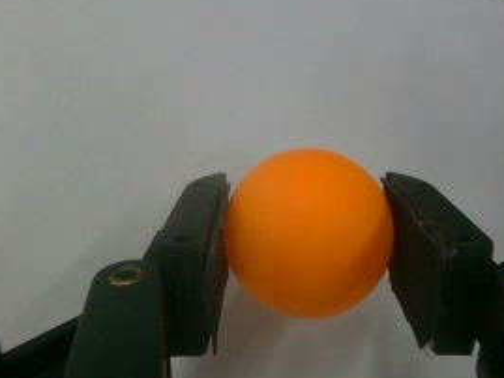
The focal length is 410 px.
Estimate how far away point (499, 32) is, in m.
0.242
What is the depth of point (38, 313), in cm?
11.4
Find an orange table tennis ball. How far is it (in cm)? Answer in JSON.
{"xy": [308, 221], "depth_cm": 7.1}
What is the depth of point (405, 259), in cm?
8.2
